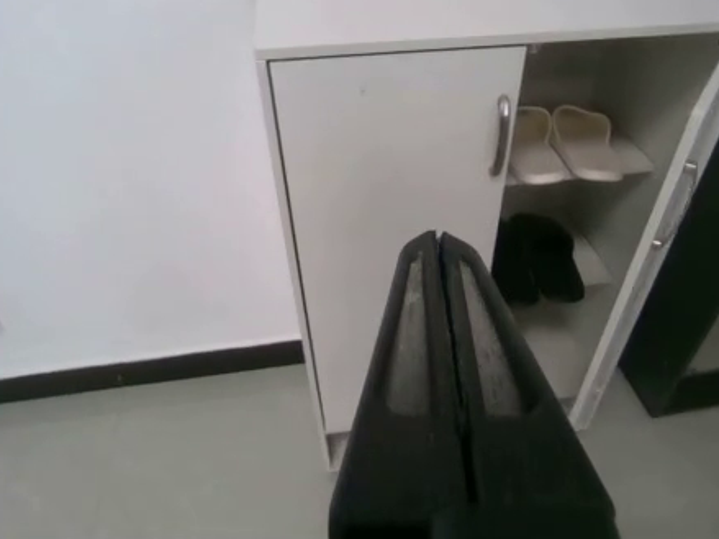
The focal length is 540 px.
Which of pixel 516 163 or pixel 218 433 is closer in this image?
pixel 516 163

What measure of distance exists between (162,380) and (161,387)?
0.014 metres

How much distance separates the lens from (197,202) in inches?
36.45

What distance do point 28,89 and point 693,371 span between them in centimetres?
121.1

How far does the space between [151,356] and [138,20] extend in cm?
68.1

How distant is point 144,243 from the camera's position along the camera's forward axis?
3.169 feet

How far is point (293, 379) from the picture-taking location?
1190 millimetres

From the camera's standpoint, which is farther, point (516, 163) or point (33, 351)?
point (33, 351)

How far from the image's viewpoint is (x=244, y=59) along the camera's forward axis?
78.0 cm

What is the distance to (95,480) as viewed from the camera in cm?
105.8

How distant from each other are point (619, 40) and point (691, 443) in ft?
2.665

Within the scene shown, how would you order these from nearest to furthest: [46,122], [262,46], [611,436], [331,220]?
[262,46] < [331,220] < [46,122] < [611,436]

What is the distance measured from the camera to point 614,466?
40.25 inches

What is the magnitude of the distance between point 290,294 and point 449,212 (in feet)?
1.755

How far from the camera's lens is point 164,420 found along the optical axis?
113.5cm

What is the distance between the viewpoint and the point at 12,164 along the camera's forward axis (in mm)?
845

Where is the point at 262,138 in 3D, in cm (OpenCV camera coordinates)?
(-15.2, -20.8, 86.2)

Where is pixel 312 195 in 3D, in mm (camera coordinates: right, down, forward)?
(-50, -78, 574)

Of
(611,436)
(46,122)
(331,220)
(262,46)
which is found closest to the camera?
(262,46)

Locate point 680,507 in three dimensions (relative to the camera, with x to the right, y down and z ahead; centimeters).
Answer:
(61.3, 45.4, 96.7)

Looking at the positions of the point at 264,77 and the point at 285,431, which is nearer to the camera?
the point at 264,77

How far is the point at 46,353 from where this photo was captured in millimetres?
1108

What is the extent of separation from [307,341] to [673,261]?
0.705 metres
